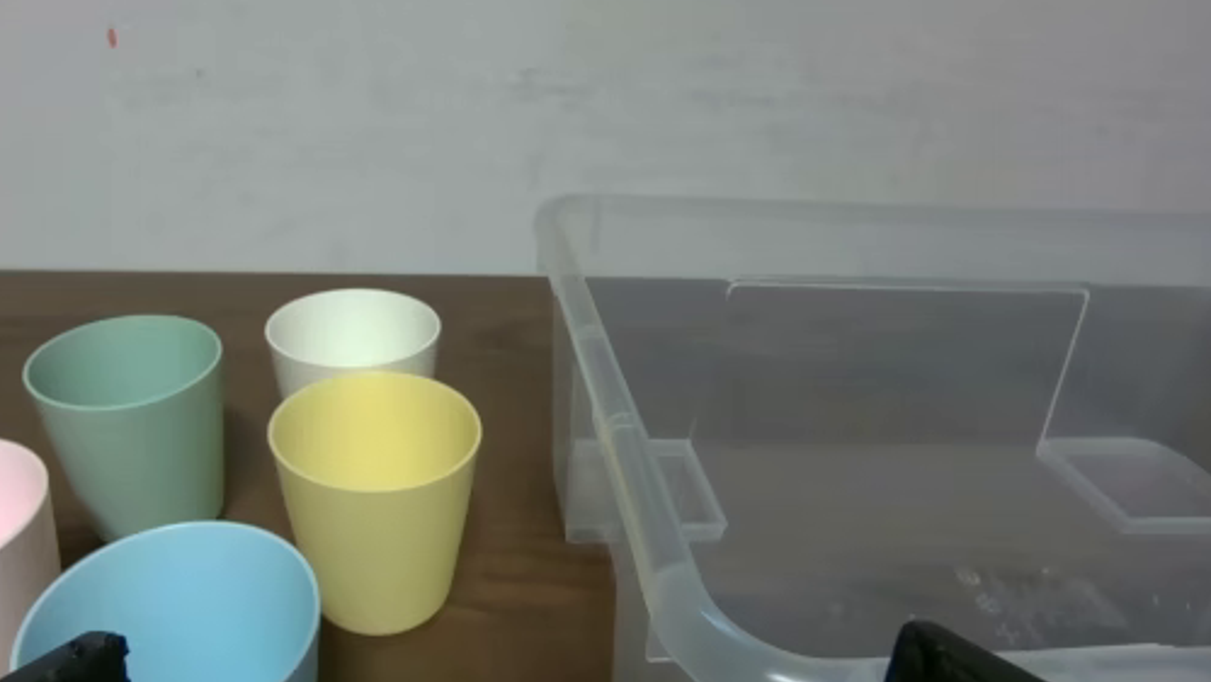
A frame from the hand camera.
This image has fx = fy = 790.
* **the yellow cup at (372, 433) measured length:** 100 millimeters
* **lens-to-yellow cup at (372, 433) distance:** 328 millimeters
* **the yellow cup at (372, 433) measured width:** 65 millimeters
